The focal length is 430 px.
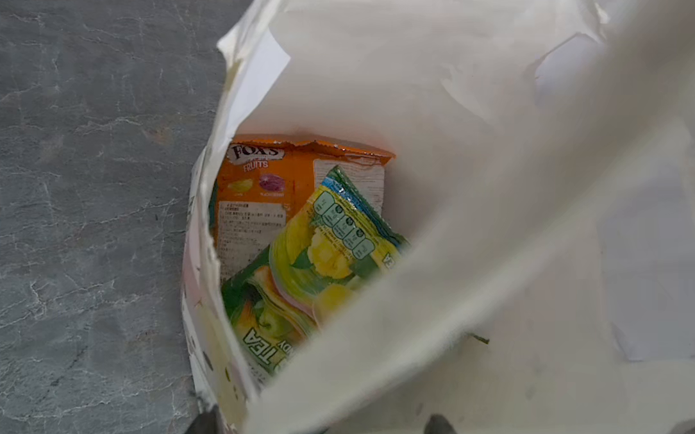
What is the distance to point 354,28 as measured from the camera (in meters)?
0.192

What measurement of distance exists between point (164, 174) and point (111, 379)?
14.4 cm

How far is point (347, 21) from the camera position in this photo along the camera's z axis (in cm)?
18.5

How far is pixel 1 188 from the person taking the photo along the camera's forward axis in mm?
281

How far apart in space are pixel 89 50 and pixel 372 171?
0.816ft

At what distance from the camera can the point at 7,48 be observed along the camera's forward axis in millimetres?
302

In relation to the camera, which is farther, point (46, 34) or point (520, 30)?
point (46, 34)

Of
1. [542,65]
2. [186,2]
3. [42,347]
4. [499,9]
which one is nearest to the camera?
[499,9]

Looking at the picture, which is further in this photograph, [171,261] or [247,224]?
[171,261]

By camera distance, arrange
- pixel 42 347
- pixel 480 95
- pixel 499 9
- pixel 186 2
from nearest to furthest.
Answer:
pixel 499 9 < pixel 480 95 < pixel 42 347 < pixel 186 2

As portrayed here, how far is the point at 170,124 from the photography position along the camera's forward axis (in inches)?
13.67

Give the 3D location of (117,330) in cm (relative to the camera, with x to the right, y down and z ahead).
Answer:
(-16.1, 7.3, 29.5)

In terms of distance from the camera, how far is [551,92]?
0.706ft

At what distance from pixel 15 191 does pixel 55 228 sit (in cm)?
3.6

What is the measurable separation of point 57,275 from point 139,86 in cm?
15.2

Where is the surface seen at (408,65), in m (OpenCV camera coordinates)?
(0.033, -0.077, 0.231)

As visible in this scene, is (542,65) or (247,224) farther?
(247,224)

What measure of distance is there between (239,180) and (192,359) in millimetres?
125

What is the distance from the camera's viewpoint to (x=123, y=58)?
34.2cm

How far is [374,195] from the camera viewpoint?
0.315 m

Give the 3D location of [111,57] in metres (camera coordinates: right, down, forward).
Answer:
(-0.196, -0.124, 0.337)

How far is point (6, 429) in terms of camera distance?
25.6 centimetres

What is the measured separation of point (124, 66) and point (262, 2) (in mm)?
295
